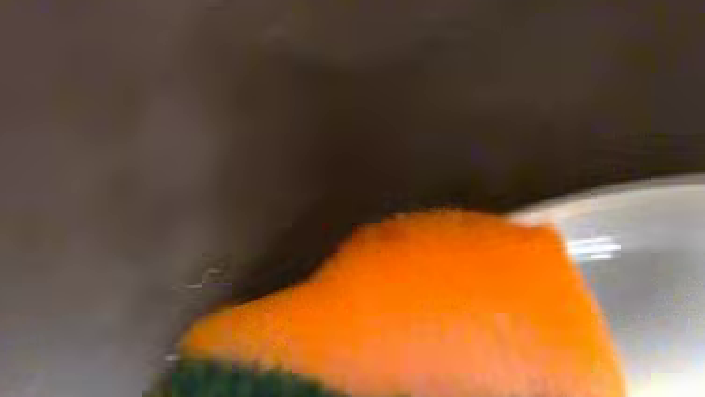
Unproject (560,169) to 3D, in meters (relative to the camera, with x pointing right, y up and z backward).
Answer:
(0.032, 0.004, -0.094)

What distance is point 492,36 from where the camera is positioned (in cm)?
9.0

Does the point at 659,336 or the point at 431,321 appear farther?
the point at 659,336

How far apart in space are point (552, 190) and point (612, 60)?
0.82 inches

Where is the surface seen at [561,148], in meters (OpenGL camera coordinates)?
(0.032, 0.008, -0.093)

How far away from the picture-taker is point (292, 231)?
9.4 cm

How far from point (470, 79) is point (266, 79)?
30 mm

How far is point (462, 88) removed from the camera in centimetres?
9.1

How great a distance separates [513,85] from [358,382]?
50 mm

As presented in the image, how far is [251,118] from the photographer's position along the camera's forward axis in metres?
0.090

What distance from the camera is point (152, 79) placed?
0.088m

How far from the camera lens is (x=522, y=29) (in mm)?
90

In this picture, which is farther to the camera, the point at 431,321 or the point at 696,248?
the point at 696,248

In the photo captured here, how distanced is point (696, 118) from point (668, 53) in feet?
0.037

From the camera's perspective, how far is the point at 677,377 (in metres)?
0.101

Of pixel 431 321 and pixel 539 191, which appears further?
pixel 539 191

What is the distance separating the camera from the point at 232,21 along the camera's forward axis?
0.087 metres

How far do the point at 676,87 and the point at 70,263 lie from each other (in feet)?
0.316

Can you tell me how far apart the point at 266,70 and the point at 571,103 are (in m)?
0.046

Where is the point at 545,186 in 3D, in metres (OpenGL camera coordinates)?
(0.030, 0.002, -0.094)

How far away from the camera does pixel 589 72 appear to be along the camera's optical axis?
9.2 centimetres
